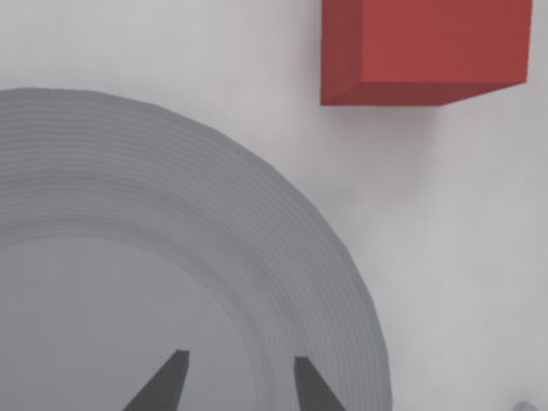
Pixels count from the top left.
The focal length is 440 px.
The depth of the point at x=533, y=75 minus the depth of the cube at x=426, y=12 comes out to 2 inches.
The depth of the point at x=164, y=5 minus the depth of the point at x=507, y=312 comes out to -1 inch.
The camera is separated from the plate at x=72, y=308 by 6 inches.
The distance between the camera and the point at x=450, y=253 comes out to 7 inches.
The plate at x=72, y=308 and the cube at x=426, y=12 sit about 6 inches from each other.
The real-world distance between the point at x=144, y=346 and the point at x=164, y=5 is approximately 5 inches.
